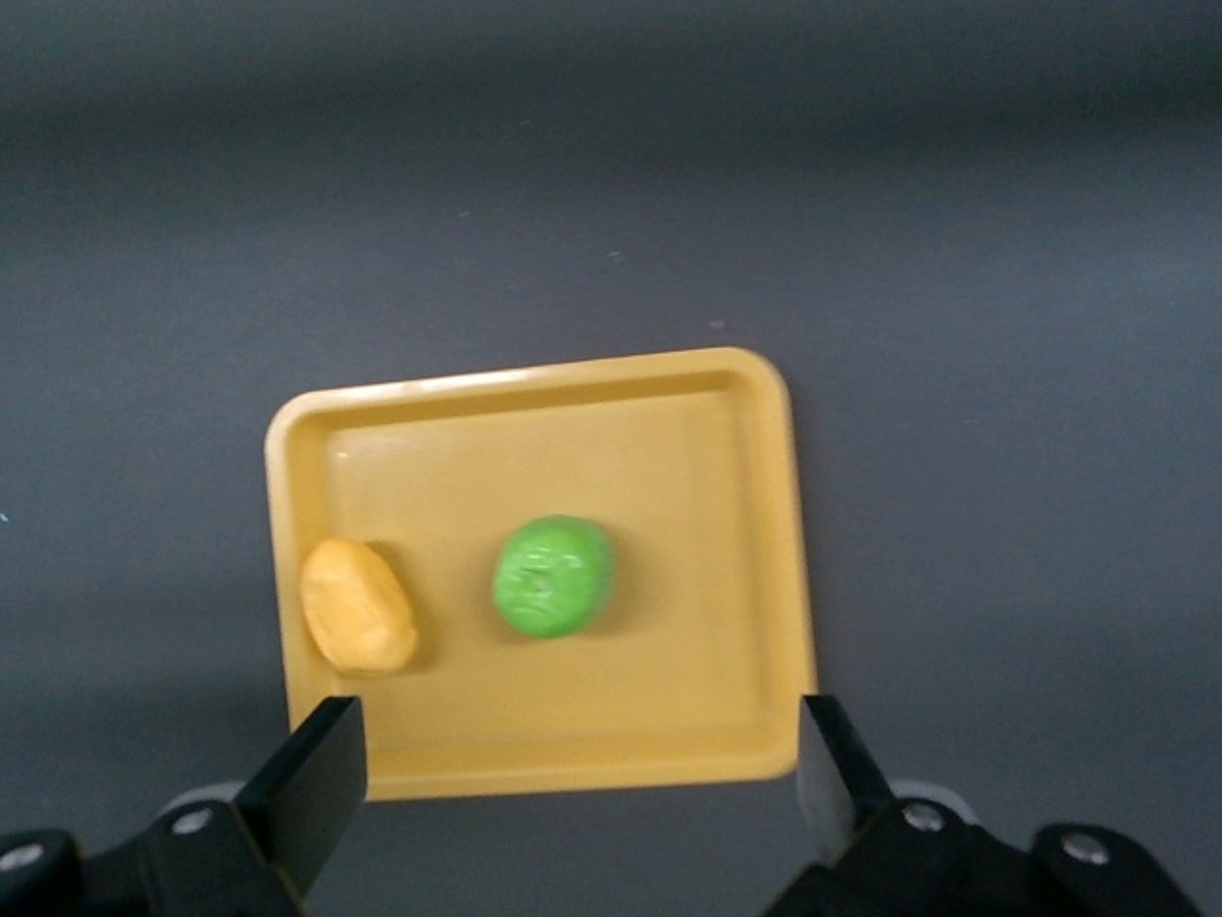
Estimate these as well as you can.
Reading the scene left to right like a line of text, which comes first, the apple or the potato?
The potato.
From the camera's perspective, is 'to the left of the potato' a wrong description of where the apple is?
Yes.
